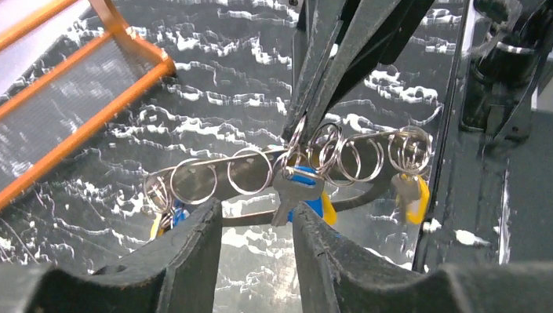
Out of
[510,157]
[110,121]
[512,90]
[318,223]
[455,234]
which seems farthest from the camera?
[110,121]

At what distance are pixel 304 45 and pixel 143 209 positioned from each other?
0.994ft

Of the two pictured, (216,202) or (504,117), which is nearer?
(216,202)

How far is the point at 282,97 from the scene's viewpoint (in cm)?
47.6

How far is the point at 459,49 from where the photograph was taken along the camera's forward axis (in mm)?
474

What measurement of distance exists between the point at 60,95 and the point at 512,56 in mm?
637

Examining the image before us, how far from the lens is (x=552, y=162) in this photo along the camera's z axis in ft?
1.202

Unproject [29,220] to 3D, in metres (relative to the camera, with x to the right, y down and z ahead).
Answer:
(-0.322, 0.084, 0.422)

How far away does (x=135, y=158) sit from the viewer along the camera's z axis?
0.453m

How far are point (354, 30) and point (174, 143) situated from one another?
35.8 centimetres

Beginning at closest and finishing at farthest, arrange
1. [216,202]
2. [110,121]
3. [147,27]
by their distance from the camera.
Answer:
1. [216,202]
2. [110,121]
3. [147,27]

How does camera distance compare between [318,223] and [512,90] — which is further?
[512,90]

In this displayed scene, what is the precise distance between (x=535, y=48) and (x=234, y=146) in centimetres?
34.4

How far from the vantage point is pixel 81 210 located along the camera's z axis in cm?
42.0

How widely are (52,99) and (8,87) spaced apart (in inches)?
4.96

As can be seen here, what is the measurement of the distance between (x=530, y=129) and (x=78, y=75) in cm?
65.7

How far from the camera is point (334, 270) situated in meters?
0.073

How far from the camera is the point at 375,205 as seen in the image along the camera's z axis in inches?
14.52

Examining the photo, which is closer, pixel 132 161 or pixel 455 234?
pixel 455 234

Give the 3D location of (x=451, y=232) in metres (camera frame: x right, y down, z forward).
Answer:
(0.175, 0.077, 0.344)

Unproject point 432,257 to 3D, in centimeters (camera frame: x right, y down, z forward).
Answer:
(15.2, 9.9, 33.4)

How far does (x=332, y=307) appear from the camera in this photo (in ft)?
0.215

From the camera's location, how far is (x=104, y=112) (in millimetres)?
479
